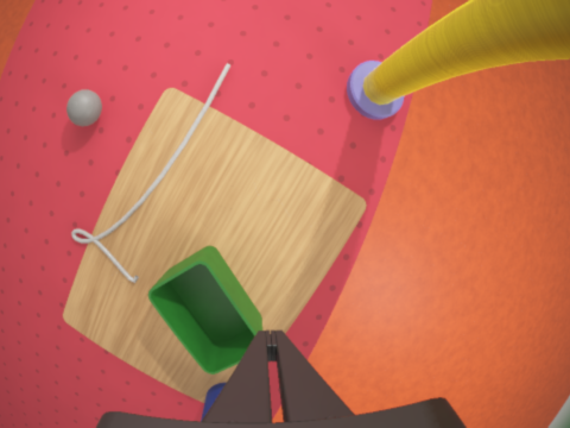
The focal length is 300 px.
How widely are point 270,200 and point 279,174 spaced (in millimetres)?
40

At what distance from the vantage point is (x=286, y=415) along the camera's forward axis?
9.9cm

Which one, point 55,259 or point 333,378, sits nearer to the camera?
point 55,259

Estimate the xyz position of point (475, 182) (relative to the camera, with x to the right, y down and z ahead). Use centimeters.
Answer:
(109.7, -17.6, 147.5)

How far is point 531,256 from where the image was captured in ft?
5.259

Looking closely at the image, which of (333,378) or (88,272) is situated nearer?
(88,272)

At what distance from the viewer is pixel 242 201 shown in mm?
425

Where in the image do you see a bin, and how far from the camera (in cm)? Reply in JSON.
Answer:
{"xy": [207, 309], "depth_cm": 43.6}

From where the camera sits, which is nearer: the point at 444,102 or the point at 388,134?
the point at 388,134

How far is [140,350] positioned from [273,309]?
0.245 meters

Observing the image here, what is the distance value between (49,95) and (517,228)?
228.0cm

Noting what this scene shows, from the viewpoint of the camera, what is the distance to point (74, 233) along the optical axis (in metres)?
0.395

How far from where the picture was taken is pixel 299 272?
1.467ft

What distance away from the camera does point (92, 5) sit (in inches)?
13.96

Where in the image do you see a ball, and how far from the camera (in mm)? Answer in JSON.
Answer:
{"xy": [84, 107], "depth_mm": 335}

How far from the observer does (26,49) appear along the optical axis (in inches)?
13.61

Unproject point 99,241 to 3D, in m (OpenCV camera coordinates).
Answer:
(-0.290, 0.045, 0.404)

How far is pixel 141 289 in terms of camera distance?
1.392 feet

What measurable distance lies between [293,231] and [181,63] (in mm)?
305
